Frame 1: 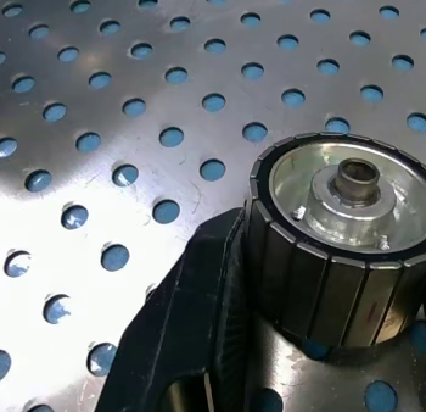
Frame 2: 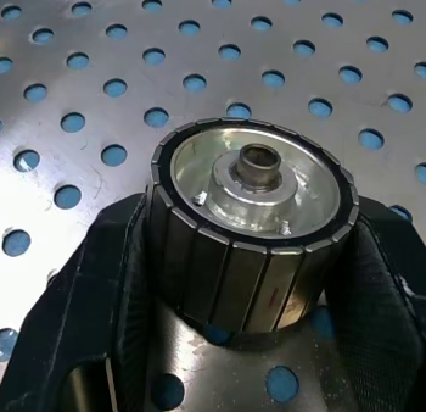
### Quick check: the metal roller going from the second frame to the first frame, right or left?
right

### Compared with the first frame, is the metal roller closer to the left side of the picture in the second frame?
yes

